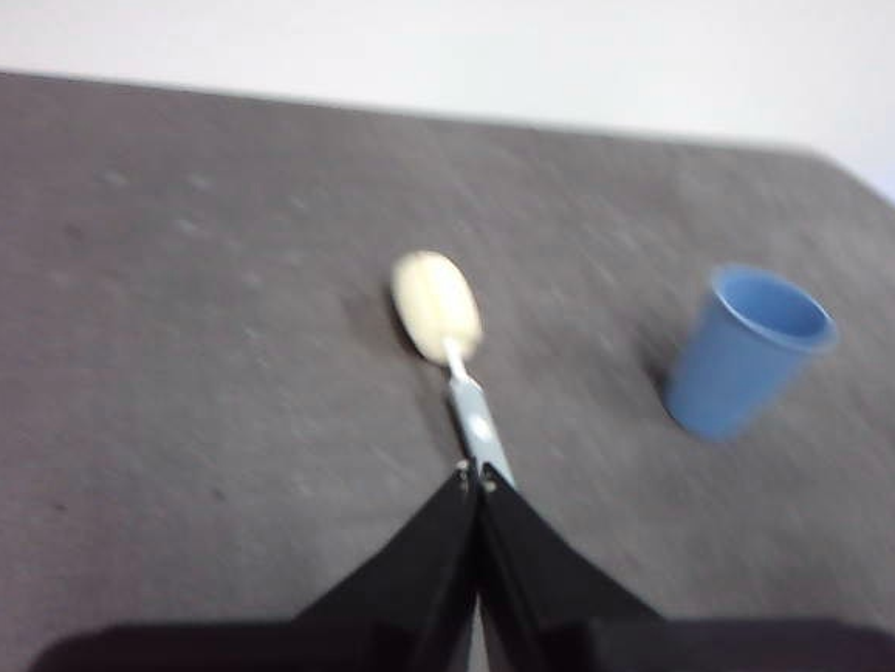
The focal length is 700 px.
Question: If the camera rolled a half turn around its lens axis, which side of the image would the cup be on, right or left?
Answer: Left

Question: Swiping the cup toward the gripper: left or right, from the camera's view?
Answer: Left

